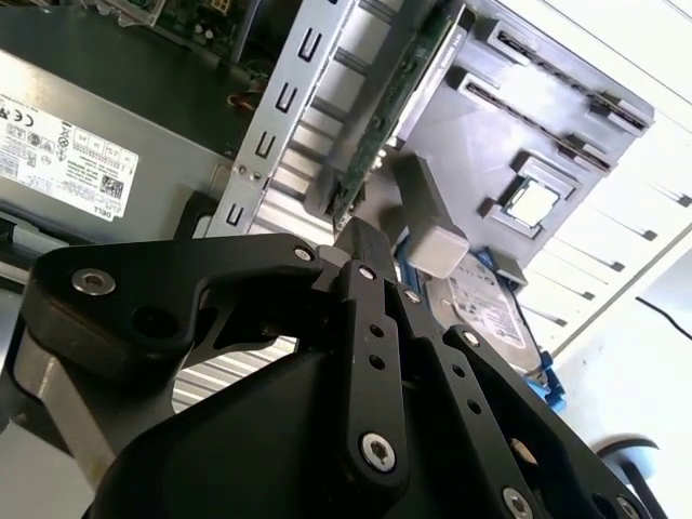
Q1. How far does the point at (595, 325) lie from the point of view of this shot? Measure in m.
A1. Roughly 0.455 metres

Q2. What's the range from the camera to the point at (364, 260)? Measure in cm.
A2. Roughly 13.4 centimetres

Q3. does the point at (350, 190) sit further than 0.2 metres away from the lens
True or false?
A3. True

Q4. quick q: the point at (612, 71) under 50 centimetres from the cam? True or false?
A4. True

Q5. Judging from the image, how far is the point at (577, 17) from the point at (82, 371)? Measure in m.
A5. Roughly 0.369 metres

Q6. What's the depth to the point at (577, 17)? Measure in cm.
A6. Roughly 30.3 centimetres

